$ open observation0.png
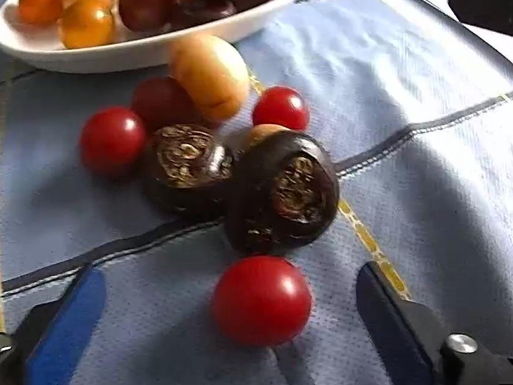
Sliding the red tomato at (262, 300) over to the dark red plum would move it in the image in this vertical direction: up.
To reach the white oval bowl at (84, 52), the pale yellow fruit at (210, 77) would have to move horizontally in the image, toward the left.
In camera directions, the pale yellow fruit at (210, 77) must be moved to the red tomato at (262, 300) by 1.9cm right, 8.0cm down and 5.6cm back.
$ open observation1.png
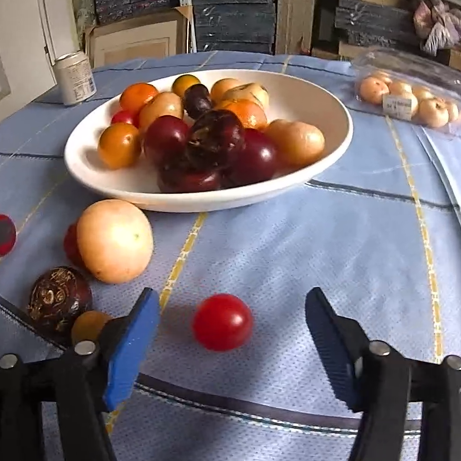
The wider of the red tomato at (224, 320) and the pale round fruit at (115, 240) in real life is the pale round fruit.
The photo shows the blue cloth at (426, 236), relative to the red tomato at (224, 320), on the right.
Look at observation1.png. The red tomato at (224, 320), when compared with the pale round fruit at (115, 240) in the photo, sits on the right.
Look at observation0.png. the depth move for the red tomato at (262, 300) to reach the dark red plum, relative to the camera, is farther
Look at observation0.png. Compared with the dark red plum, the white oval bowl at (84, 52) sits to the left in the photo.
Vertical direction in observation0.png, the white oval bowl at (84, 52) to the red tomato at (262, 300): down.
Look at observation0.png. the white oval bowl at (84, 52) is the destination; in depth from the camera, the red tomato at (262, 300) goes farther
